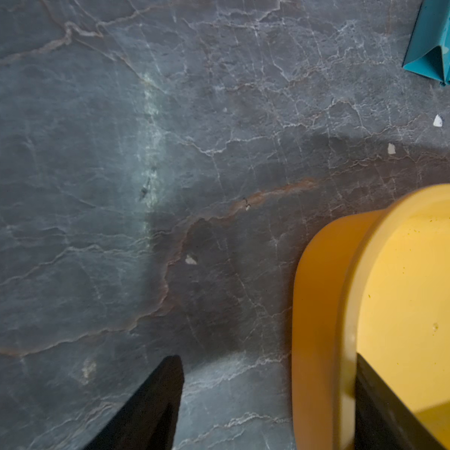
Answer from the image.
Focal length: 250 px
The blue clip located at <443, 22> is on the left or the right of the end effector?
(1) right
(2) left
(1)
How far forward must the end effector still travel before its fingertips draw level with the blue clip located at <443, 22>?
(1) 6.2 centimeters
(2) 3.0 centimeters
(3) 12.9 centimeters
(3)
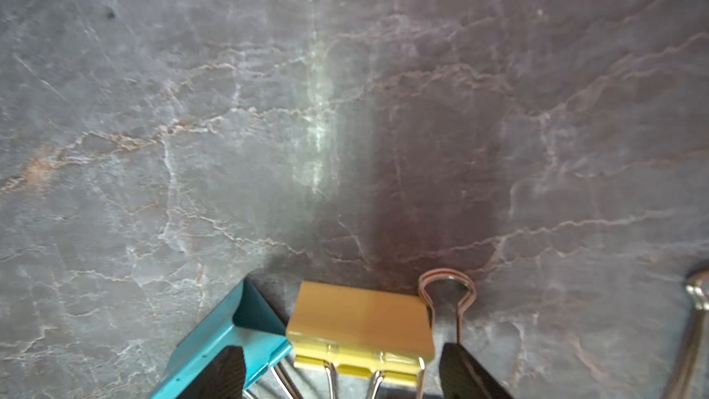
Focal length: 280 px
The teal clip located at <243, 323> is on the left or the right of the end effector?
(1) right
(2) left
(2)
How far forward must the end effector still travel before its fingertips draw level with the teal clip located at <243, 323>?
1.3 centimeters
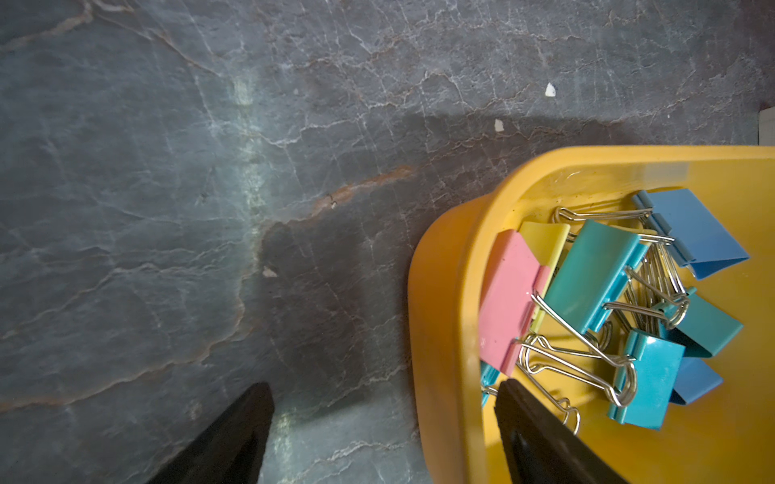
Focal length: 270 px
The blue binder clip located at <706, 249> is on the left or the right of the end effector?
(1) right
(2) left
(1)
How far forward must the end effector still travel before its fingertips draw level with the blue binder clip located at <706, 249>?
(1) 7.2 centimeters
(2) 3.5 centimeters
(1)
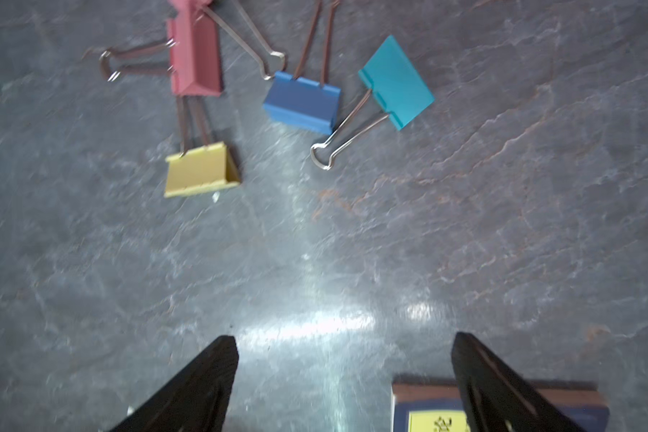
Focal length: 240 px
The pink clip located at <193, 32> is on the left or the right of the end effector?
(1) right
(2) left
(2)
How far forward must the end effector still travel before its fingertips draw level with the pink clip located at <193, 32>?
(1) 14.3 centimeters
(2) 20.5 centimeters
(1)
